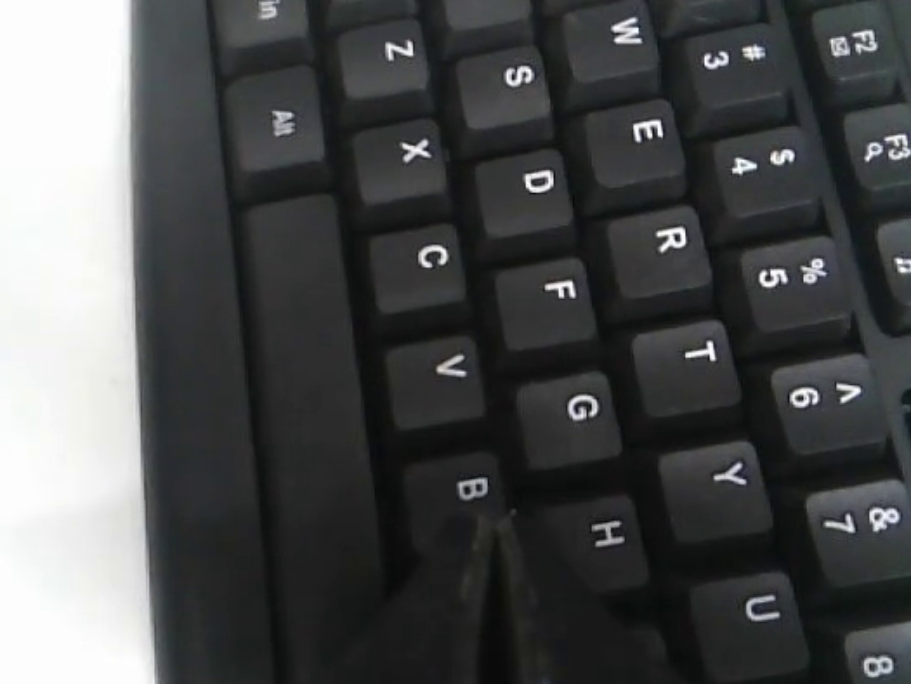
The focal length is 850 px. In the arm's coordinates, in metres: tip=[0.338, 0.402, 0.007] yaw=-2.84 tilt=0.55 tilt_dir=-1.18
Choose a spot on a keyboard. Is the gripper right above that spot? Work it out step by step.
Keyboard: pixel (623, 263)
Where the gripper would land: (495, 619)
Offset right in the image: about 0.019 m
Offset up in the image: about 0.055 m
Image right, in the arm's axes = (cos(yaw), sin(yaw)) = (cos(-2.84), sin(-2.84)) = (-0.955, -0.297)
Image up, in the arm's axes = (-sin(yaw), cos(yaw)) = (0.297, -0.955)
Move = offset right * image right + offset up * image up = 0.019 * (-0.955, -0.297) + 0.055 * (0.297, -0.955) = (-0.002, -0.058) m
Goal = tip + move = (0.338, 0.402) + (-0.002, -0.058) = (0.336, 0.344) m
Length of the move = sqrt((-0.002)^2 + (-0.058)^2) = 0.058 m
Lined up (within 0.02 m)? 0.058 >= 0.02, so no
